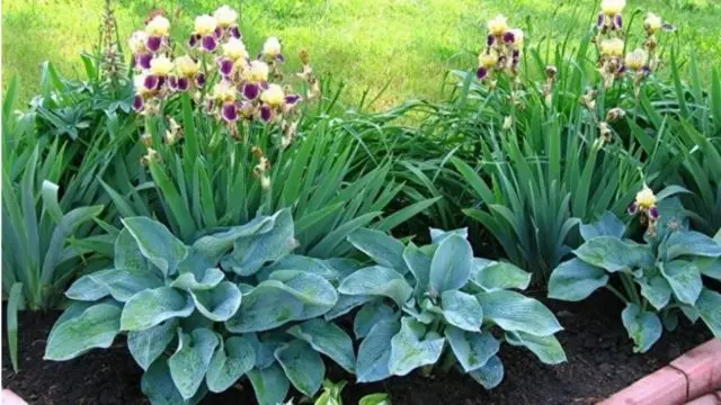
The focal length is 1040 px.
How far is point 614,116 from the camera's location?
301 centimetres

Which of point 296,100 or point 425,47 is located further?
point 425,47

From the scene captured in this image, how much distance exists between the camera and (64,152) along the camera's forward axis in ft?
10.3

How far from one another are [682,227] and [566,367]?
2.01 ft

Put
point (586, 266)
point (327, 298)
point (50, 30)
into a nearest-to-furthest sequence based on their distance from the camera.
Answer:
point (327, 298) → point (586, 266) → point (50, 30)

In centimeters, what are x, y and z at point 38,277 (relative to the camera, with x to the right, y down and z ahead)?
(-85, 20, 276)

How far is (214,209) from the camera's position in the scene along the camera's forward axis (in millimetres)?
2684

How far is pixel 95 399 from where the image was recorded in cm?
258

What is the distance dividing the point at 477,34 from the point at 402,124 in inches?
67.7

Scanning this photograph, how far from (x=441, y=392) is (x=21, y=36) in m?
3.30

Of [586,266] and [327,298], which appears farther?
[586,266]

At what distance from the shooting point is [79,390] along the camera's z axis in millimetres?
2602

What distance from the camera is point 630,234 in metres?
3.19

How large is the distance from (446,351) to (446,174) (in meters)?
0.83

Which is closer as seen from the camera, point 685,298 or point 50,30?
point 685,298

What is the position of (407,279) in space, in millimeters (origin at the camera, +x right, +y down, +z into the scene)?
(122, 202, 2723)

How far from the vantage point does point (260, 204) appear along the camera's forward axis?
277 cm

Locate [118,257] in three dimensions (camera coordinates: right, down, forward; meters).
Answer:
(-0.61, 0.14, 2.60)

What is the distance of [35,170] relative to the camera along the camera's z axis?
2.88 metres

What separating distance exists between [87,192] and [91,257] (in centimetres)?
21

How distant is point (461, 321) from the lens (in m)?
2.50

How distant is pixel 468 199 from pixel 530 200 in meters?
0.35

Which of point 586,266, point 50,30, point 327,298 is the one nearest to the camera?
point 327,298
